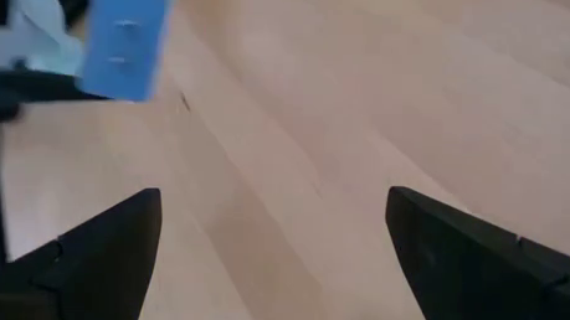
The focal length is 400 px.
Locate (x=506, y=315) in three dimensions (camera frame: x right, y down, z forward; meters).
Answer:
(0.036, 0.026, 0.072)

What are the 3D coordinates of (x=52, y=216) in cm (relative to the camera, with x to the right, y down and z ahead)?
(-22.6, 5.5, 37.3)

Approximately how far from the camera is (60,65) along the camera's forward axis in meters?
0.48

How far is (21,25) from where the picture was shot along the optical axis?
1.374 feet

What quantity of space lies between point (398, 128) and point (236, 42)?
0.601 feet

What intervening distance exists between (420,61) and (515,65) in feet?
0.19

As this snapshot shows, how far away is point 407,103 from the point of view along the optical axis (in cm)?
28.6

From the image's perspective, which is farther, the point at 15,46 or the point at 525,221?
the point at 15,46

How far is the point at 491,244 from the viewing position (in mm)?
76

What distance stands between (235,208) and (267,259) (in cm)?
4.7

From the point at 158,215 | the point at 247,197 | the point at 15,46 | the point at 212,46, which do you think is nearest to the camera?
the point at 158,215

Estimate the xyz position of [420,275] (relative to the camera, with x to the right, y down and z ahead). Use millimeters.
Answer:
(30, 26, 96)

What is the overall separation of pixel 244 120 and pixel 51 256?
0.898ft

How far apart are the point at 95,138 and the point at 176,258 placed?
7.14 inches

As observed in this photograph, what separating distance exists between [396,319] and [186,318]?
5.39 inches

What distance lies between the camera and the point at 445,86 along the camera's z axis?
0.28 meters

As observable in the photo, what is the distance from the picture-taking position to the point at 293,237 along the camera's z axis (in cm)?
27.3

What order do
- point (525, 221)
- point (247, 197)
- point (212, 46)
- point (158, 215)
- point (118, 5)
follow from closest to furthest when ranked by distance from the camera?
point (158, 215) < point (118, 5) < point (525, 221) < point (247, 197) < point (212, 46)

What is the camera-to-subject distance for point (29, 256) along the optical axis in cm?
6.5

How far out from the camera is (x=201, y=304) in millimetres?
276

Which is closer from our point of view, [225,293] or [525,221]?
[525,221]

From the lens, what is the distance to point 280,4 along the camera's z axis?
38.3cm
